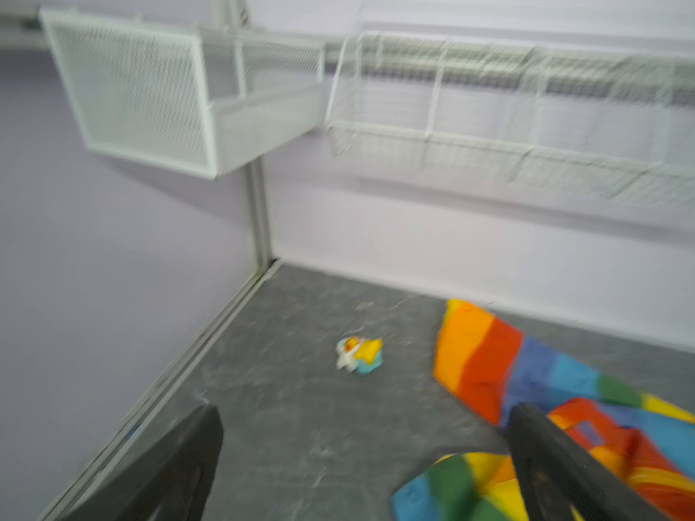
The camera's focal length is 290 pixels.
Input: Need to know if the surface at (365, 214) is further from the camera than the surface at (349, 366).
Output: yep
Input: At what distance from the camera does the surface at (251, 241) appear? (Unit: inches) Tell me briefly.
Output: Around 26.0 in.
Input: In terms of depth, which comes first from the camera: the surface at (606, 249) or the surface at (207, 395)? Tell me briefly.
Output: That would be the surface at (207, 395).
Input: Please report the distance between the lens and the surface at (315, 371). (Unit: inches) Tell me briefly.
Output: I'd estimate 17.8 in.
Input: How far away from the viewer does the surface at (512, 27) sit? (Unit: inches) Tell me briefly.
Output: 15.2 in from the camera.
